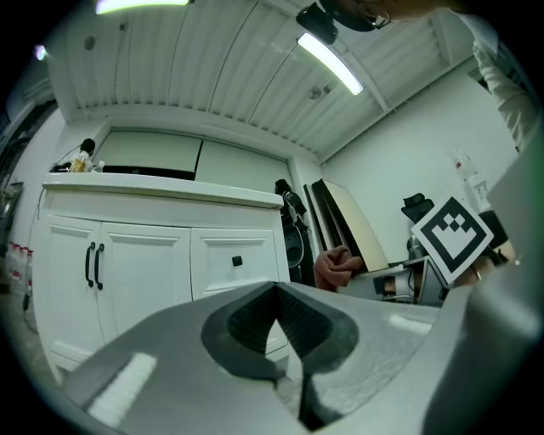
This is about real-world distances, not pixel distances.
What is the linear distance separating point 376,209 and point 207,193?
2.618 metres

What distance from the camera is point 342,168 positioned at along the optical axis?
2532mm

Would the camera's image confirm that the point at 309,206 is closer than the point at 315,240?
No

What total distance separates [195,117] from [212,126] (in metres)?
0.363

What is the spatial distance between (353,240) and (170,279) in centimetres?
190.5

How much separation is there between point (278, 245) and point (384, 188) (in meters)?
2.486

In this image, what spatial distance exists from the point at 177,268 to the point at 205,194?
23.7cm

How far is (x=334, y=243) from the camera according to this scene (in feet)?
5.911

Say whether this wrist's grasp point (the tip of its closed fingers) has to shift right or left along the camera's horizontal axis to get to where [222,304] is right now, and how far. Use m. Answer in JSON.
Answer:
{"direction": "left", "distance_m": 0.039}

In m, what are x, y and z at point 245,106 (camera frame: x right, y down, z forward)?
(-0.455, -1.893, 1.757)

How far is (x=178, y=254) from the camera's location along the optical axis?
31.2 cm

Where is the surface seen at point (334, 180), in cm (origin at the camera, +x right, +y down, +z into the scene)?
(142.7, -84.4, 269.6)

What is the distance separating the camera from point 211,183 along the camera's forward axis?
1.730 metres

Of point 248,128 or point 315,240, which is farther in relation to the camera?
point 248,128

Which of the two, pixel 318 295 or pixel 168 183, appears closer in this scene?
pixel 318 295

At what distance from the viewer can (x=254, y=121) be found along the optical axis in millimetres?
2056

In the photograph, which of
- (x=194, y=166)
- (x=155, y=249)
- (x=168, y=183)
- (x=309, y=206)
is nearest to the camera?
(x=155, y=249)

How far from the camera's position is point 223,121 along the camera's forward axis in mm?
1906

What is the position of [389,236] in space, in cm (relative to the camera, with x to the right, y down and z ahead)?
(200.5, 32.8, 171.7)

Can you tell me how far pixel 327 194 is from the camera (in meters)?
1.966

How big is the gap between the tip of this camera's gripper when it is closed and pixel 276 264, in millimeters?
375

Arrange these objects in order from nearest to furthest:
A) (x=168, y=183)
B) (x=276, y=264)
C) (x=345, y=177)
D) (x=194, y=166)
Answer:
(x=168, y=183) < (x=276, y=264) < (x=194, y=166) < (x=345, y=177)

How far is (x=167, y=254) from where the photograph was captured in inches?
11.74

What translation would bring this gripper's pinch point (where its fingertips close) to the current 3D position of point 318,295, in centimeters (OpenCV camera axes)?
(2.4, 0.1, -3.1)

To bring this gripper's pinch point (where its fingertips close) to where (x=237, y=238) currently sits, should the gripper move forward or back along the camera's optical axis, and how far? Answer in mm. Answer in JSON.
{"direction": "forward", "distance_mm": 312}

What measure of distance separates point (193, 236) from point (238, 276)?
0.189 metres

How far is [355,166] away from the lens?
2.296 m
